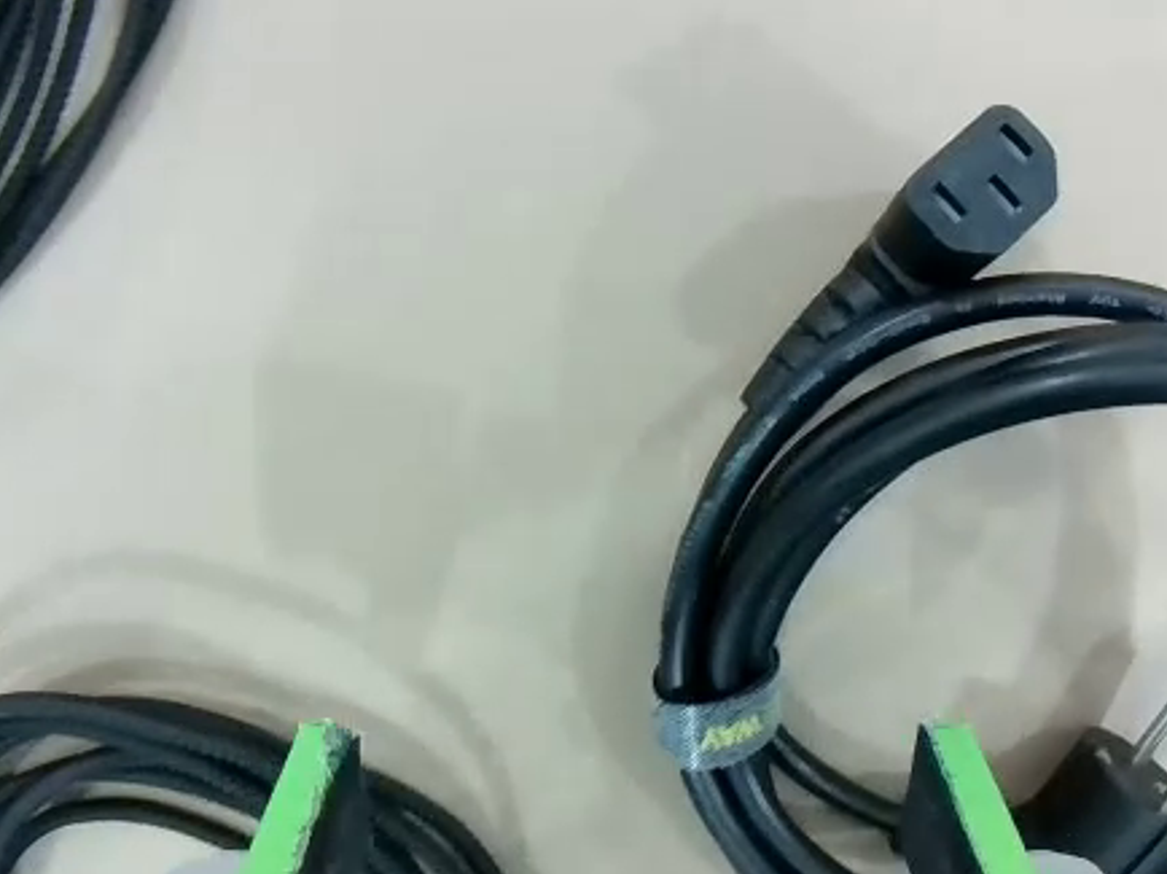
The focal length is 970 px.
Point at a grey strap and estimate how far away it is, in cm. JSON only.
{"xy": [711, 735], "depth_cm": 14.9}
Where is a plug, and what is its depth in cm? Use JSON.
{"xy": [1111, 808], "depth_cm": 15.8}
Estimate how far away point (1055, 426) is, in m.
0.16
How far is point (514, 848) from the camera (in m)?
0.18
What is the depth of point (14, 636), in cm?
15.8
